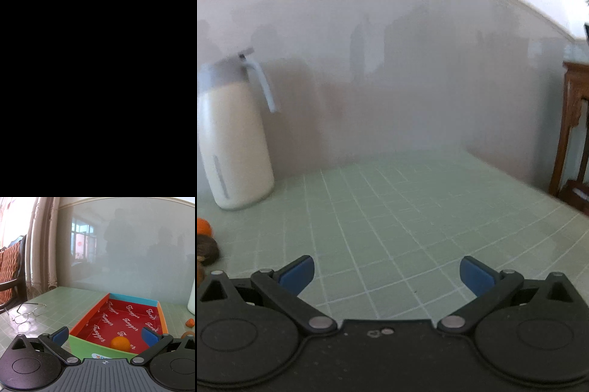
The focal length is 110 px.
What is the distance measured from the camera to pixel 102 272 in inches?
22.45

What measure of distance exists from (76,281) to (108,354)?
55.1cm

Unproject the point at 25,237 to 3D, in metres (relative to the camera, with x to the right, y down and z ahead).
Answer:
(-0.518, -0.408, 0.597)

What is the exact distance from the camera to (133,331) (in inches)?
10.28

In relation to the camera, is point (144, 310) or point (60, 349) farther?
point (144, 310)

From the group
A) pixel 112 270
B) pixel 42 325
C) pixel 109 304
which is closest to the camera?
pixel 42 325

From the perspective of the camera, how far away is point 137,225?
1.419 ft

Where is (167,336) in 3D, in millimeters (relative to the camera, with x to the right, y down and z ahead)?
(63, 37, 82)

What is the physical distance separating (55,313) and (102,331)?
6.59 inches

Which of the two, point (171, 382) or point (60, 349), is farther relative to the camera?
point (60, 349)

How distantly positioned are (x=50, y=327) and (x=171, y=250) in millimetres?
556

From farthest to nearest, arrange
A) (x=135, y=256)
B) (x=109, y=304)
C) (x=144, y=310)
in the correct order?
1. (x=135, y=256)
2. (x=109, y=304)
3. (x=144, y=310)

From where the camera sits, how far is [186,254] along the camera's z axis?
36.8 cm

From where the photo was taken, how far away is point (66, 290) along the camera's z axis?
56.7cm

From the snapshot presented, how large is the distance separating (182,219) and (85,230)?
51.1 cm

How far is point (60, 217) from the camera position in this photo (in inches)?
22.92

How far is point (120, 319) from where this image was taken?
0.319 m

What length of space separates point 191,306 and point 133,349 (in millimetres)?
348

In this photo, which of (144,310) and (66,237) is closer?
(144,310)

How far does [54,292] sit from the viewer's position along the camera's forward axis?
1.745ft

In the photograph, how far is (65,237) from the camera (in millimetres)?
604

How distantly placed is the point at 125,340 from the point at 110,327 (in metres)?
0.093

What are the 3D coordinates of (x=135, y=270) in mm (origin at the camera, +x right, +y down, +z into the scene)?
(178, -116, 498)
